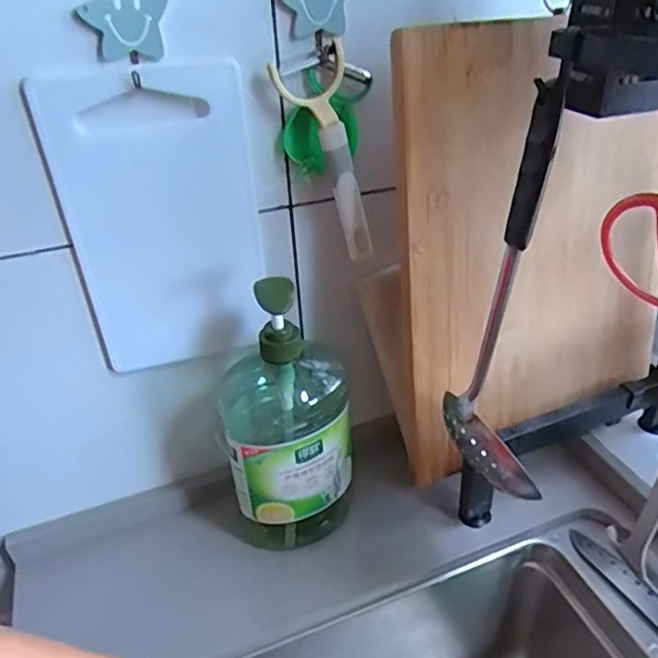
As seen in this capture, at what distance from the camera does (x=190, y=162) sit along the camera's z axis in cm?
48.5

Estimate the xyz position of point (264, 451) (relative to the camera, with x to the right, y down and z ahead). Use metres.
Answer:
(-0.055, 0.105, 0.517)

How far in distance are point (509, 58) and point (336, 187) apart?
0.167 meters

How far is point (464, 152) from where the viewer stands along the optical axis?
0.482 metres

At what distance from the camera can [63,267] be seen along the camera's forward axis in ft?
1.661

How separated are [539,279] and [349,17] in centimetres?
27.9

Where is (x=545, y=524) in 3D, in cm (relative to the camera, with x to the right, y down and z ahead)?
(22.3, 20.2, 60.9)

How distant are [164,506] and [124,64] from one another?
0.422 meters

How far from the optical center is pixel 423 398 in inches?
21.57

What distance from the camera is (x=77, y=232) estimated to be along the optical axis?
477mm

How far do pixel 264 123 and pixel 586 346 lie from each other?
38.8 cm

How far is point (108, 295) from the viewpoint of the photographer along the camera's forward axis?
20.13 inches

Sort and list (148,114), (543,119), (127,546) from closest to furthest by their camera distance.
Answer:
(543,119) < (148,114) < (127,546)

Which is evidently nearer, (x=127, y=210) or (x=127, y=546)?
(x=127, y=210)

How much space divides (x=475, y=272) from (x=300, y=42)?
9.13 inches

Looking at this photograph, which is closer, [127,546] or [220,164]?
[220,164]

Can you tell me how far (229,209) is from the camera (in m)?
0.511

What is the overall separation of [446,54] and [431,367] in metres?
0.254

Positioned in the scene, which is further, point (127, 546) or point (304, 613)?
point (127, 546)

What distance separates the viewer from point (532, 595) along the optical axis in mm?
659

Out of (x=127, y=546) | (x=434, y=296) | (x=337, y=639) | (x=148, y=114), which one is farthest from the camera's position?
(x=127, y=546)

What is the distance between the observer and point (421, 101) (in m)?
0.450

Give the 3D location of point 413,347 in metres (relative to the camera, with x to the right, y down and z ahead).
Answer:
(0.073, 0.017, 0.518)
